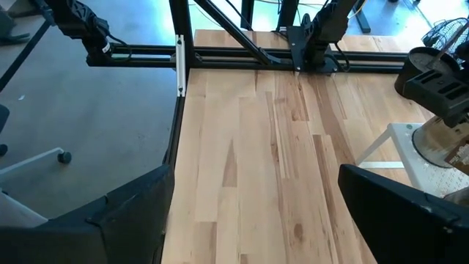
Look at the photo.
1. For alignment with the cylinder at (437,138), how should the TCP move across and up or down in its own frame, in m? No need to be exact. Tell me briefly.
Shift 0.28 m to the right and 0.08 m down.
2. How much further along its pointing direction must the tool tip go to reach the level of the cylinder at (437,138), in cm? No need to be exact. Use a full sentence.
Ignoring sideways offset, the cylinder at (437,138) is ahead of the fingertips along the approach axis by 23 cm.
